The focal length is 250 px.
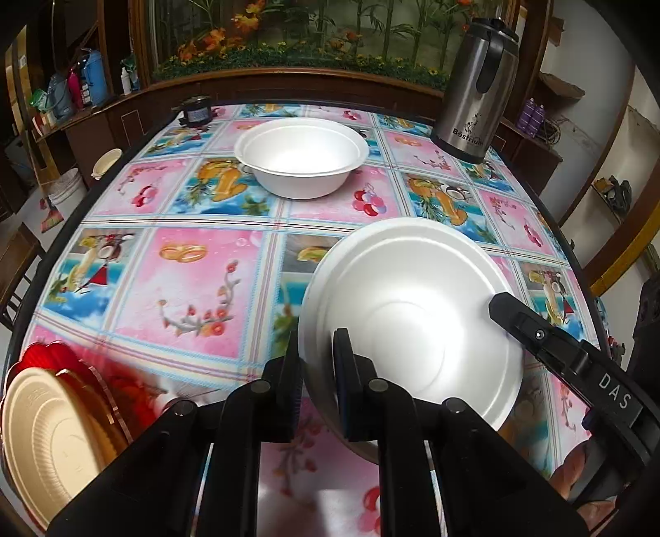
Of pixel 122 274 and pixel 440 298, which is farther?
pixel 122 274

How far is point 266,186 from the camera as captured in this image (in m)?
0.263

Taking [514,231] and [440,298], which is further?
[514,231]

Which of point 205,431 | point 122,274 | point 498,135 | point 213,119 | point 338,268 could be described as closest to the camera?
point 205,431

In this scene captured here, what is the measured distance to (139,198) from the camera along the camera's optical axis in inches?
10.66

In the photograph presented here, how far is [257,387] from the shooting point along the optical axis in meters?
0.075

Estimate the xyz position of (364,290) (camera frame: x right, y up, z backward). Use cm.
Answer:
(2.5, -1.1, -13.6)

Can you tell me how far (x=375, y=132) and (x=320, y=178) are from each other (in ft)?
0.897

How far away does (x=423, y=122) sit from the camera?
503 mm

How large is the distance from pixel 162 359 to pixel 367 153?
27.7cm

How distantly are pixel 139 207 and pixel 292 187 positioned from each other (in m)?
0.203

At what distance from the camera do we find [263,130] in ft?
0.934

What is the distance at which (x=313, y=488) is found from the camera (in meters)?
0.121

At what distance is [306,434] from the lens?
14.4cm

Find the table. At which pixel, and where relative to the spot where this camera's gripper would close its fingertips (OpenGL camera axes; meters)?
(198, 281), offset (-0.104, 0.025, -0.077)

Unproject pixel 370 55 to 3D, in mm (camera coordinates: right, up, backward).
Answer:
(250, 1009, -857)

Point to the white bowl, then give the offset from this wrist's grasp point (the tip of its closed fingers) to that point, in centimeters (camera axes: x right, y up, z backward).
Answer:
[303, 155], offset (-1.8, 18.7, -18.3)

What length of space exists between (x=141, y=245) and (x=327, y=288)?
225 millimetres

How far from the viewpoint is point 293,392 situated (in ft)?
0.250
